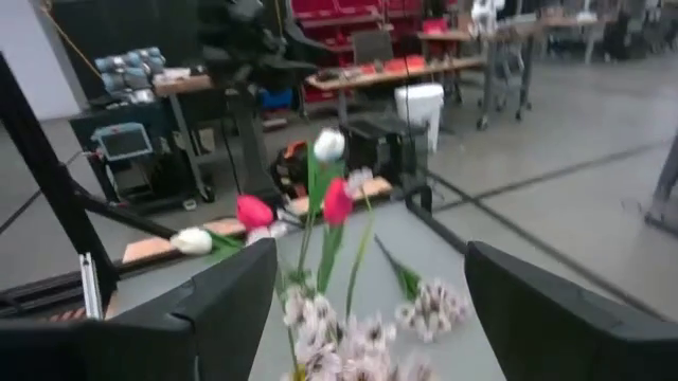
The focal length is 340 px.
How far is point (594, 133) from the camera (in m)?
3.299
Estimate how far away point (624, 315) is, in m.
0.059
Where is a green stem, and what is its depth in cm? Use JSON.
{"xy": [371, 221], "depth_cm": 86.0}
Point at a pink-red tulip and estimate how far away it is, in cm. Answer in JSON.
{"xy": [255, 213], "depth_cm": 38.1}
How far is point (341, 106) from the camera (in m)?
3.344
